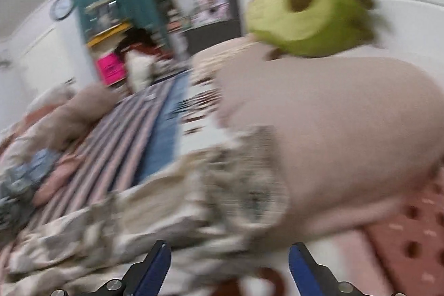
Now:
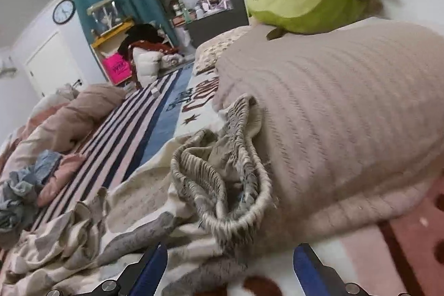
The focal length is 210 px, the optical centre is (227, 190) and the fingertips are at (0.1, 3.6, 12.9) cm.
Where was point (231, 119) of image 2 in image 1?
[252, 143]
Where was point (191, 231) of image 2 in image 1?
[210, 232]
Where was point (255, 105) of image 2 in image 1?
[273, 132]
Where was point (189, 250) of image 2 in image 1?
[212, 247]
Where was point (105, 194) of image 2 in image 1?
[116, 198]
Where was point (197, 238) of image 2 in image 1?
[215, 238]
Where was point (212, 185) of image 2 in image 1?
[232, 195]
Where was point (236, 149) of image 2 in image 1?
[255, 168]
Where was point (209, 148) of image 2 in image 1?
[226, 164]
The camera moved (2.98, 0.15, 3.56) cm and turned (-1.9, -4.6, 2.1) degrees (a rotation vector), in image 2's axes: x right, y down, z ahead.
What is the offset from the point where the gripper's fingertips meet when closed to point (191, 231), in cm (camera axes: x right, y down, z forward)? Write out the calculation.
Same point in image 1: (210, 232)
Lens distortion: small
Without the rotation = (210, 232) rotated by (1.9, 4.6, -2.1) degrees = (228, 225)
Disparity in x = 228 − 191 = 37 px
Pixels from centre = 228 − 227 = 1 px
Depth = (focal length × move right − pixels from centre × move ahead) / disparity = (210 × 2.98 − 1 × 3.56) / 37 = (625.8 − 3.56) / 37 = 622.24 / 37 = 16.8 cm
Right of the camera ≈ -3.0 cm
Down from the camera ≈ 3.4 cm
From the fingertips = (right, down, depth) − fingertips = (-3.0, 3.4, 16.8) − (0.1, 3.6, 12.9) = (-3.1, -0.2, 3.9) cm
Would closing now pinch that exact spot? no
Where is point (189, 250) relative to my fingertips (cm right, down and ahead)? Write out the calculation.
Same point in image 1: (212, 247)
Lens distortion: small
Without the rotation = (212, 247) rotated by (1.9, 4.6, -2.1) degrees = (231, 240)
Disparity in x = 231 − 189 = 42 px
Pixels from centre = 231 − 227 = 4 px
Depth = (focal length × move right − pixels from centre × move ahead) / disparity = (210 × 2.98 − 4 × 3.56) / 42 = (625.8 − 14.24) / 42 = 611.56 / 42 = 14.6 cm
Right of the camera = (x − centre x) × depth / focal length = (189 − 227) × 14.6 / 210 = -2.6 cm
Down from the camera = (y − centre y) × depth / focal length = (250 − 190) × 14.6 / 210 = 4.2 cm
From the fingertips = (right, down, depth) − fingertips = (-2.6, 4.2, 14.6) − (0.1, 3.6, 12.9) = (-2.7, 0.6, 1.7) cm
Would closing now pinch that exact spot? maybe
